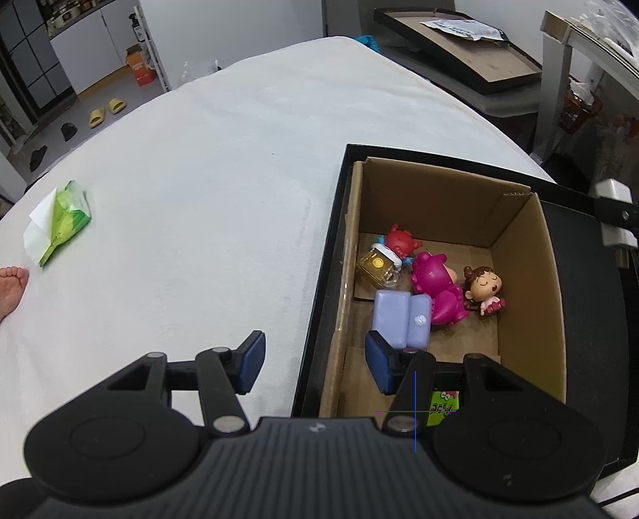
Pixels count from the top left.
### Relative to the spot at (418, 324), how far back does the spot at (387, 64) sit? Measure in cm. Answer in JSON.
{"answer_cm": 24.8}

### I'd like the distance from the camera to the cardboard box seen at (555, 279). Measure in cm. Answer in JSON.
{"answer_cm": 14.8}

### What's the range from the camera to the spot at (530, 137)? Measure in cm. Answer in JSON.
{"answer_cm": 55.5}

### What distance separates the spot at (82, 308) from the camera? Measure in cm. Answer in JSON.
{"answer_cm": 26.7}

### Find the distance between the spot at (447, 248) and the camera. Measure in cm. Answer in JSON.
{"answer_cm": 25.5}

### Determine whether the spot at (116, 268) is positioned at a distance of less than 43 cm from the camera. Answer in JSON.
{"answer": true}

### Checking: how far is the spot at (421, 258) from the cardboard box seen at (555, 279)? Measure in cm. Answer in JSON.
{"answer_cm": 10.7}

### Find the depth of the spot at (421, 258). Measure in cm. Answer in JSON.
{"answer_cm": 22.4}

